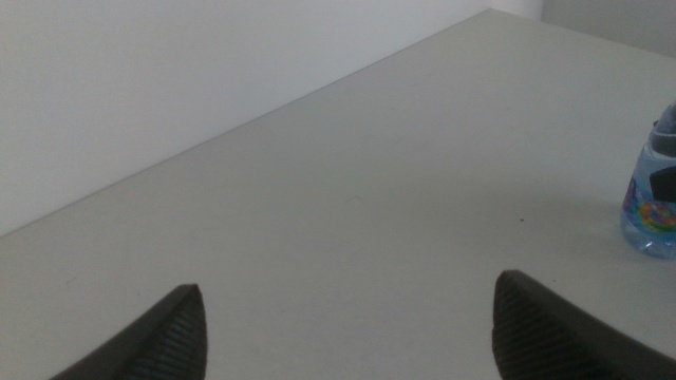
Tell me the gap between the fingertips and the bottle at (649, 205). 31.8 centimetres
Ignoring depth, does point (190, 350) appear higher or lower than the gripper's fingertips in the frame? lower
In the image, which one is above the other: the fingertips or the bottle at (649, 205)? the bottle at (649, 205)
